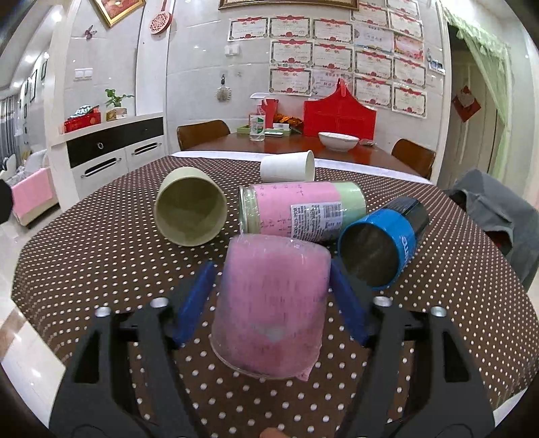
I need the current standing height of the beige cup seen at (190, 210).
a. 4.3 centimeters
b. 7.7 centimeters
b. 7.7 centimeters

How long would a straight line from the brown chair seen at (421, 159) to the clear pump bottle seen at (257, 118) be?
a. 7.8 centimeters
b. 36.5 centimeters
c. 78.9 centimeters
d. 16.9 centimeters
c. 78.9 centimeters

